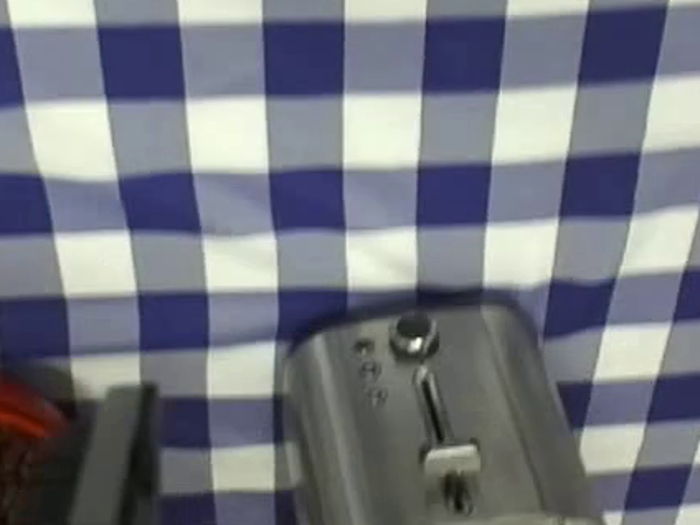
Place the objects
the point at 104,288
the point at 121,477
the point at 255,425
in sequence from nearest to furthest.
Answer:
the point at 121,477 → the point at 104,288 → the point at 255,425

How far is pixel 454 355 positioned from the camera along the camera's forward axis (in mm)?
678

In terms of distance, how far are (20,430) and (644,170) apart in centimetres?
38.3

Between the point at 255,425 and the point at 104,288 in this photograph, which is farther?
the point at 255,425

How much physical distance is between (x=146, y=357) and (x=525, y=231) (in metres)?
0.234

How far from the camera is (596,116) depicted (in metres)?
0.658

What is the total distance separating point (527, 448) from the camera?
62.8cm

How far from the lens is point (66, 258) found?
0.666 metres

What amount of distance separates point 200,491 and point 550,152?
0.319 metres

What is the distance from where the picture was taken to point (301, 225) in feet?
2.215

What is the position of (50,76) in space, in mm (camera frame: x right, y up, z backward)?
(-150, 93, -598)

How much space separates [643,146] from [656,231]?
0.197 ft

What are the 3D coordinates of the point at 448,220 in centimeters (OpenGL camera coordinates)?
(5.4, 2.3, -68.5)

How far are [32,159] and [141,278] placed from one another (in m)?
0.097

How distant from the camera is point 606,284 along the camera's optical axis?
72.7 centimetres

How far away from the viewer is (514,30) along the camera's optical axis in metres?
0.620

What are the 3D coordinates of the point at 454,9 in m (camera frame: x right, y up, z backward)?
(0.051, 0.125, -0.609)

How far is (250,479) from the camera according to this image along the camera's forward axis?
31.14 inches

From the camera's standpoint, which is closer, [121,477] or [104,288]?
[121,477]

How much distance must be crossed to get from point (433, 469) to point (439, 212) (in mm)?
153

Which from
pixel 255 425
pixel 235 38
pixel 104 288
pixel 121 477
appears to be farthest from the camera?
pixel 255 425

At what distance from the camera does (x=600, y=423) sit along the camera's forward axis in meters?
0.795
